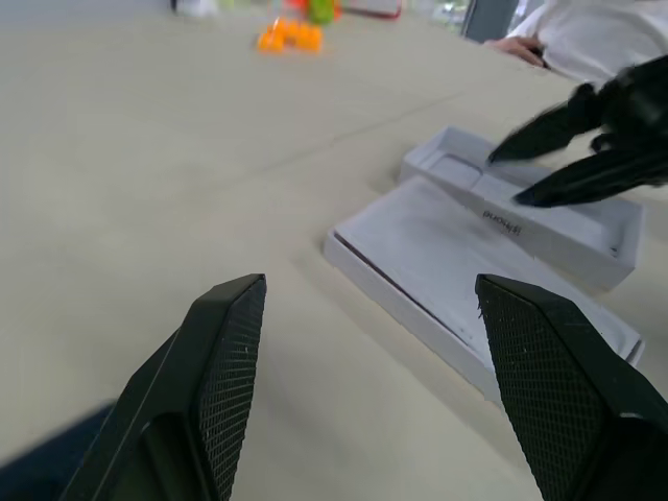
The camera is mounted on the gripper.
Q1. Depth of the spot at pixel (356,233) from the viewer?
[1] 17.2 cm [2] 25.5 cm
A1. 2

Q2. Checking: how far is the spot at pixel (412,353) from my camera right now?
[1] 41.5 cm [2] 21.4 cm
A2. 2

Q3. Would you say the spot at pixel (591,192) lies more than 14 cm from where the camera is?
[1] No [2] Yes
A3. 2

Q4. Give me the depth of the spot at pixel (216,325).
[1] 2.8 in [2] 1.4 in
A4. 1

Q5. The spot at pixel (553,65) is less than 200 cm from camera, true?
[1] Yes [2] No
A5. 1

